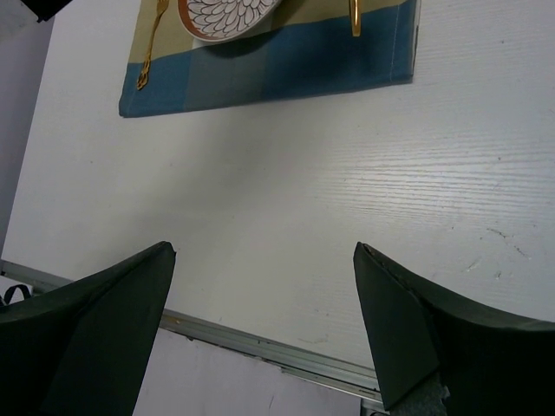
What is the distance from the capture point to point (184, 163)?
48.8 cm

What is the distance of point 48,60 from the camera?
74.2 centimetres

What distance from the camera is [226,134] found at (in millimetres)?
457

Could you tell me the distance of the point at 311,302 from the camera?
364 mm

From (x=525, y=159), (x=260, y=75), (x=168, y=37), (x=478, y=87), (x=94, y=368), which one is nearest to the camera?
(x=94, y=368)

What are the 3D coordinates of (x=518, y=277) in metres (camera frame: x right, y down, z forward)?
(0.201, 0.054, 0.281)

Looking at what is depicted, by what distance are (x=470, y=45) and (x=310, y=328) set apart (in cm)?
32.7

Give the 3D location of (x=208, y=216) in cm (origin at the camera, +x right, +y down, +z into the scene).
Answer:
(-9.2, 0.4, 45.1)

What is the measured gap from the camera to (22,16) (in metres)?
0.23

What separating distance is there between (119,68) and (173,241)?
353mm

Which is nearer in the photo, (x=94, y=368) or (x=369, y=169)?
(x=94, y=368)

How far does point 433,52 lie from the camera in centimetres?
34.4

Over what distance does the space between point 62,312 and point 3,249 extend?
824 mm

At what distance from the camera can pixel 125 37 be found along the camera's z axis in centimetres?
60.9

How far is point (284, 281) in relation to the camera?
0.38 meters

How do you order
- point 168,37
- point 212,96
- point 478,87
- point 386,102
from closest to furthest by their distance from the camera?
point 478,87 < point 386,102 < point 212,96 < point 168,37

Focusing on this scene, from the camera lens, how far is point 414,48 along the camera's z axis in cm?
35.3

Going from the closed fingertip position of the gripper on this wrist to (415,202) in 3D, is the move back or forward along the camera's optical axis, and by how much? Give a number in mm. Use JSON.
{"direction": "forward", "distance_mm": 180}

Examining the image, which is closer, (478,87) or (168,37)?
(478,87)

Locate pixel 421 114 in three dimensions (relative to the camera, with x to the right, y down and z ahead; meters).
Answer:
(0.145, -0.099, 0.340)

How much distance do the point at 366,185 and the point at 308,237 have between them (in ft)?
0.28

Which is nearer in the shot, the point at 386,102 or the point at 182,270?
the point at 386,102

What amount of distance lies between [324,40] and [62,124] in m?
0.56

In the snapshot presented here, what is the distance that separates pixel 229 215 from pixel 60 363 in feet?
1.20

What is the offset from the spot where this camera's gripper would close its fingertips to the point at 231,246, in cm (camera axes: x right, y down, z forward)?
(-5.2, 2.5, 27.7)

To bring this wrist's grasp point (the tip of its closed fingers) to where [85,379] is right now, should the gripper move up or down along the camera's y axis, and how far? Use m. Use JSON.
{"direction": "down", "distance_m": 0.024}

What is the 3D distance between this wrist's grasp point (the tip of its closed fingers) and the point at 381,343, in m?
0.06
